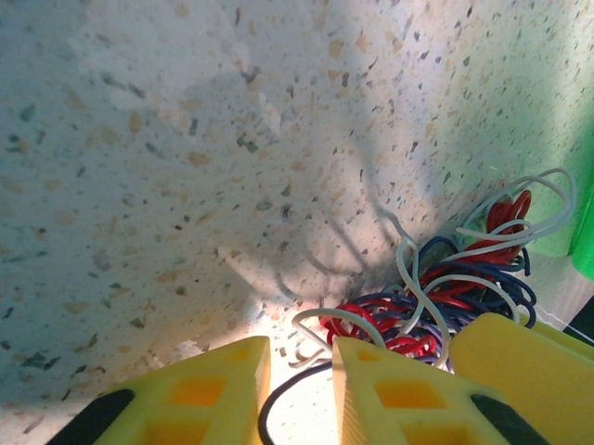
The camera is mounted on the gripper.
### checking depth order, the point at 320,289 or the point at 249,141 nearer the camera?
The point at 249,141

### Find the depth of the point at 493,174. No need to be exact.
14 centimetres

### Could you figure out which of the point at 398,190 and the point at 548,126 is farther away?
The point at 548,126

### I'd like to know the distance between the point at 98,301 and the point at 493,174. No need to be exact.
14 centimetres

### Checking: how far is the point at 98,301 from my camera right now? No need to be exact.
7 centimetres

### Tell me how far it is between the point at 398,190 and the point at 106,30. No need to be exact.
8 centimetres

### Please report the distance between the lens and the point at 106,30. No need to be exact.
5 centimetres

